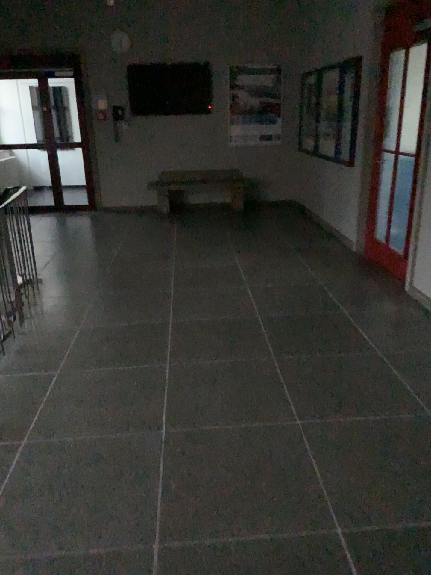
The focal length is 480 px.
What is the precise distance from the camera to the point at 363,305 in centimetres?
381

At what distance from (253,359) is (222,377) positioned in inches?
11.4

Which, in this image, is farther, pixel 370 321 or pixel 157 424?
pixel 370 321

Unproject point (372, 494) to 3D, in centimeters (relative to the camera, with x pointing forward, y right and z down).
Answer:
(196, 65, 87)

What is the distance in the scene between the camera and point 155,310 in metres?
3.87

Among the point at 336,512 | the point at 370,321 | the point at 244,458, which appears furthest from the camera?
the point at 370,321

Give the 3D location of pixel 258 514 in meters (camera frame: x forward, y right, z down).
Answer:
(1.88, 0.17, 0.92)

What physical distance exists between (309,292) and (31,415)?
2449 millimetres

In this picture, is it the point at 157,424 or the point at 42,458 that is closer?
the point at 42,458

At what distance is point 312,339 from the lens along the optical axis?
329 cm

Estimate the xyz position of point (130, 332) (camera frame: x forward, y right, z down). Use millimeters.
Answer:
(3492, -618, 375)

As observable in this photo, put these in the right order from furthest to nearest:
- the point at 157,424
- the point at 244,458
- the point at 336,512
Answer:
the point at 157,424, the point at 244,458, the point at 336,512

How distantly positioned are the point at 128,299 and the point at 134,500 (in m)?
2.31

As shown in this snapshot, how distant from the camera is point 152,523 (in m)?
1.86

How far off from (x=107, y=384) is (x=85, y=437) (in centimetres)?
49

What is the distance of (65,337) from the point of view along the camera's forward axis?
3455 mm

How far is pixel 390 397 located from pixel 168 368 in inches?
51.7

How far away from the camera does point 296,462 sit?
2145 mm

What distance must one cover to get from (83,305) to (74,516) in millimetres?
2296

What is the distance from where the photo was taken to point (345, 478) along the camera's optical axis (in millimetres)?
2043

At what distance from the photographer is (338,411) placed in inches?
98.7

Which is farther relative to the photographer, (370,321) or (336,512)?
(370,321)

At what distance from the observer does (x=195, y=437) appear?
7.66 feet
